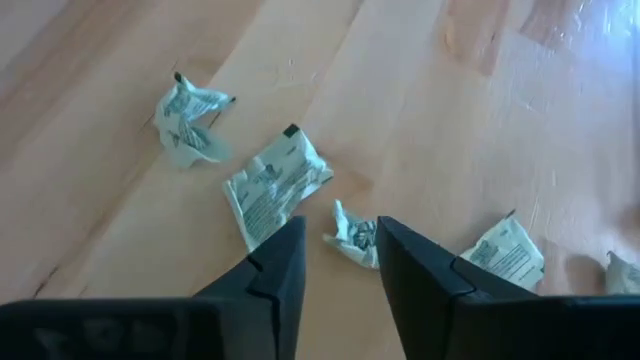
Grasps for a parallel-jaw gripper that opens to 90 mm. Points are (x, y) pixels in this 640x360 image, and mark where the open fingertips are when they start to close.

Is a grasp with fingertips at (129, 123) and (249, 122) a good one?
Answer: Yes

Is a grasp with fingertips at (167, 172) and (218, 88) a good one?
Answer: No

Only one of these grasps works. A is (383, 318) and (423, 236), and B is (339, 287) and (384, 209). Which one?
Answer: B

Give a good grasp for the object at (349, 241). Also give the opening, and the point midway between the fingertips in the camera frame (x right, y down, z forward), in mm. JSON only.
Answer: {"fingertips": [[327, 280], [373, 196]], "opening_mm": 42, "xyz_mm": [14, 24, 137]}

